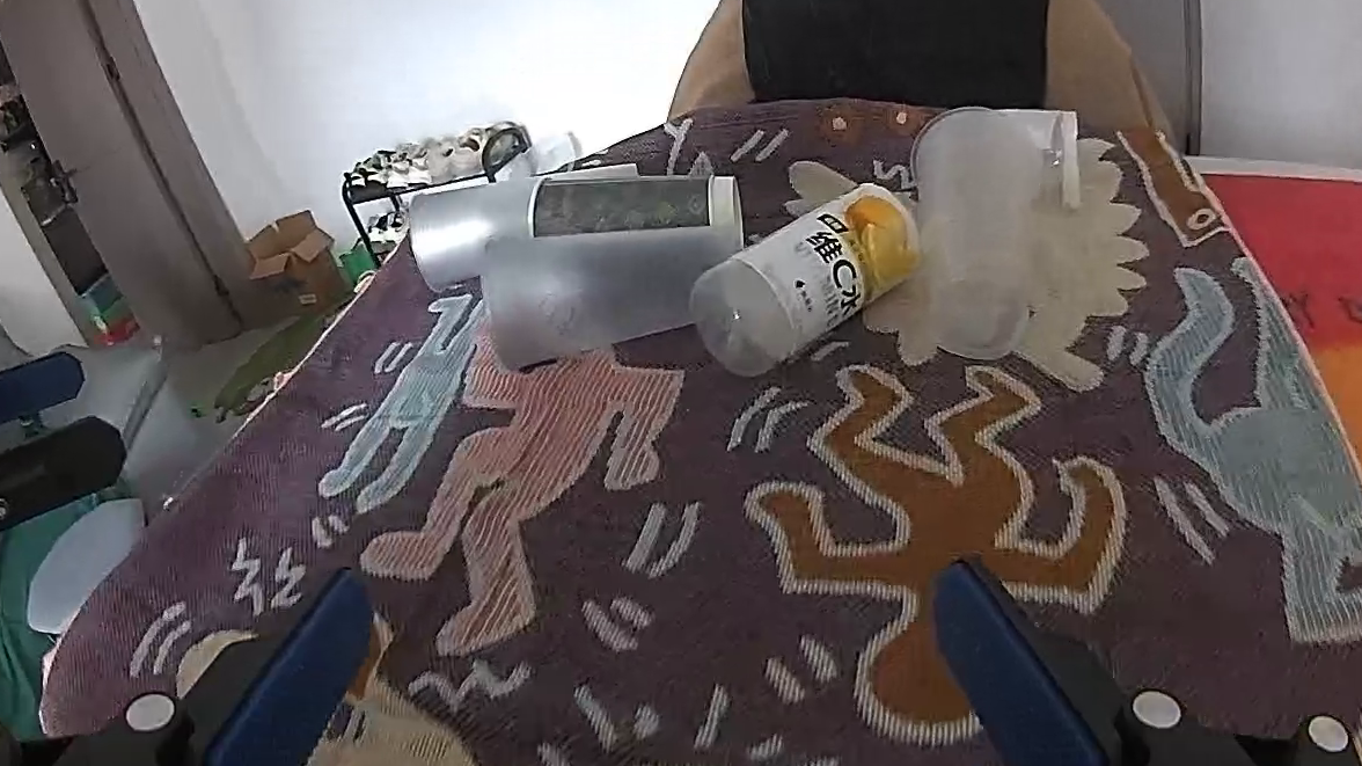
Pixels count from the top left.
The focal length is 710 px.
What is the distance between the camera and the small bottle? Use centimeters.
35.2
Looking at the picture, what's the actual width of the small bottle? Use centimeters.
5.7
